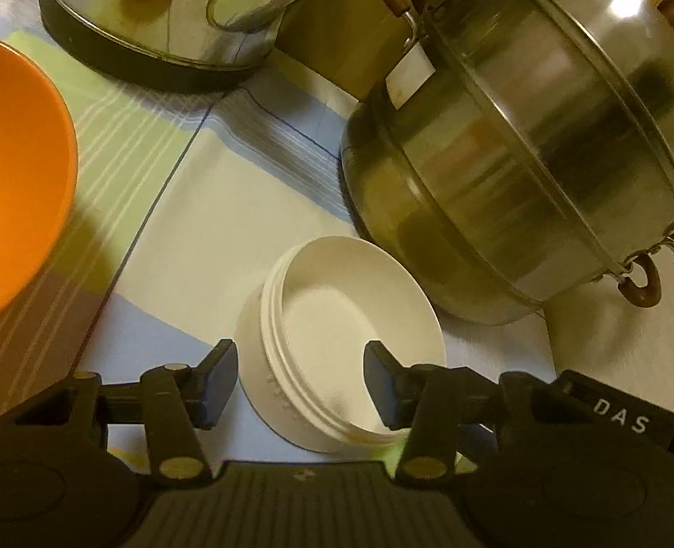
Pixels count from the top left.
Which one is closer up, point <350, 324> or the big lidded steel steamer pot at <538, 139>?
big lidded steel steamer pot at <538, 139>
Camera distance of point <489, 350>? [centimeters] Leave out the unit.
37.0
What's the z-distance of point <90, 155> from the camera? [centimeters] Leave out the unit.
20.7
